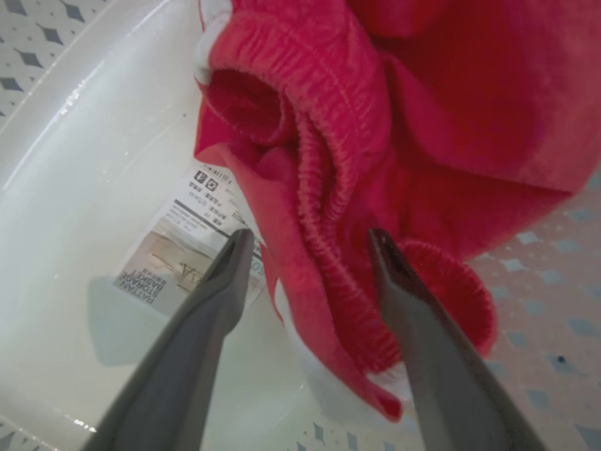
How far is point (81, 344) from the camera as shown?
6.20 inches

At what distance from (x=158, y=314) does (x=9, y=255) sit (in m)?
0.07

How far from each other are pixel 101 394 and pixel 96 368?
0.048 feet

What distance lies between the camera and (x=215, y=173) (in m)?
0.15

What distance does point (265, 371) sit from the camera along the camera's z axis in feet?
0.55

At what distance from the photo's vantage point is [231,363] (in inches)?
6.54

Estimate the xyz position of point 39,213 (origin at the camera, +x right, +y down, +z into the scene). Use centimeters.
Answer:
(-12.3, -0.6, 14.8)

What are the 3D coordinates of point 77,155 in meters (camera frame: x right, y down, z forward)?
(-0.104, -0.033, 0.147)

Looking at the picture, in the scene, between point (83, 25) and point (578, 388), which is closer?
point (578, 388)

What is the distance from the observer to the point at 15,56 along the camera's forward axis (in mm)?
116

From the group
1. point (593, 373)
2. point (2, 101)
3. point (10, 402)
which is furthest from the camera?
point (10, 402)

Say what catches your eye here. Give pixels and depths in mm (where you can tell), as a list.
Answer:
- printed sticker (184,245): 157 mm
- clothing (422,126)

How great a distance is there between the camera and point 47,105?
0.14 meters

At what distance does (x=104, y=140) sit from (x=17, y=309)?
3.64 inches

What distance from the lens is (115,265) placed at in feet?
0.51

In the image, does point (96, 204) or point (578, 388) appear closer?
point (578, 388)

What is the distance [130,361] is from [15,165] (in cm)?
10.7

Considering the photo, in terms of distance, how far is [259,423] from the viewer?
0.546 ft
